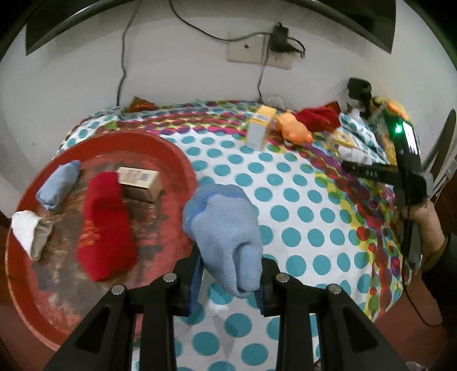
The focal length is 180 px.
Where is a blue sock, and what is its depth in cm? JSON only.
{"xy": [219, 215], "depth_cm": 8.9}
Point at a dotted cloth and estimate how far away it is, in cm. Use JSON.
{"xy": [326, 226], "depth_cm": 19.7}
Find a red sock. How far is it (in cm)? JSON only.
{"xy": [107, 250], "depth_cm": 12.1}
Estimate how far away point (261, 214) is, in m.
0.204
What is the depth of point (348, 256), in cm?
17.0
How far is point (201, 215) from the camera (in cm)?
9.6
